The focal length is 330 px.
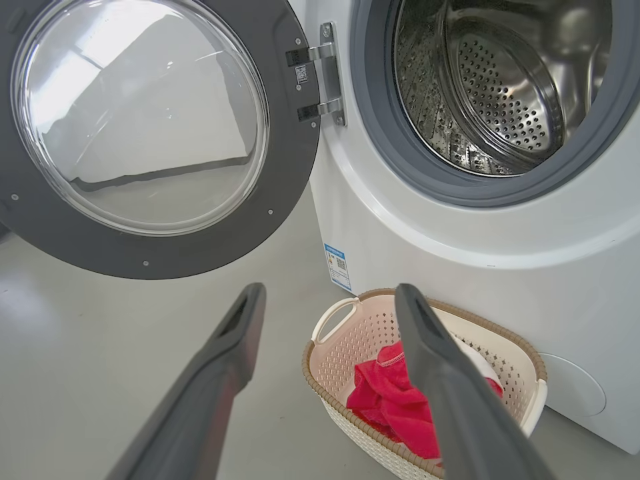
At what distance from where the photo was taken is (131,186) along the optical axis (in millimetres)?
467

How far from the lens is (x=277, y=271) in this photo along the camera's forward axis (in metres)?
0.974

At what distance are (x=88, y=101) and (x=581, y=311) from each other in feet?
2.132

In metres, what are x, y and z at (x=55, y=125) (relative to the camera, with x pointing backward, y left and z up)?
(-0.406, 0.326, 0.141)

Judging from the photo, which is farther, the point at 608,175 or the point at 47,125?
the point at 47,125

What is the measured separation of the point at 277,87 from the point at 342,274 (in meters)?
0.430

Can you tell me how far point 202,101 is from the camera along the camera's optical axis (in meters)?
0.465

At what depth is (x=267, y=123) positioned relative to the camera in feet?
1.665

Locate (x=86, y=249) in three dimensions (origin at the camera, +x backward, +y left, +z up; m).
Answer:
(-0.467, 0.337, -0.014)

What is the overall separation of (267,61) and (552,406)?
2.163 feet

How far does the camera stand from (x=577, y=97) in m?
0.606

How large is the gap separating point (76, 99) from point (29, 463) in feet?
2.189

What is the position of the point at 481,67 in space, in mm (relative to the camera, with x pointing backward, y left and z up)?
(-731, -345, 368)

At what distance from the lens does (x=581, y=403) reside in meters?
0.432

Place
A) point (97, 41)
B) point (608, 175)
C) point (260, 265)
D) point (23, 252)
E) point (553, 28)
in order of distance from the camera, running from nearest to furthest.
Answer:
point (608, 175)
point (97, 41)
point (553, 28)
point (260, 265)
point (23, 252)

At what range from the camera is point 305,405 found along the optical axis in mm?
589

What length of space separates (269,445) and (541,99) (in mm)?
828

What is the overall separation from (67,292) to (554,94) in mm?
1438

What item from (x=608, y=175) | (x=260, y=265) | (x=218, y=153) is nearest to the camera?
(x=608, y=175)

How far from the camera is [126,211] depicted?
476 mm

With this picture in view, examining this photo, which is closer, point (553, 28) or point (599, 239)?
point (599, 239)

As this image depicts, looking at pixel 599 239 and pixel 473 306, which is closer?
pixel 599 239

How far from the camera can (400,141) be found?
539 millimetres
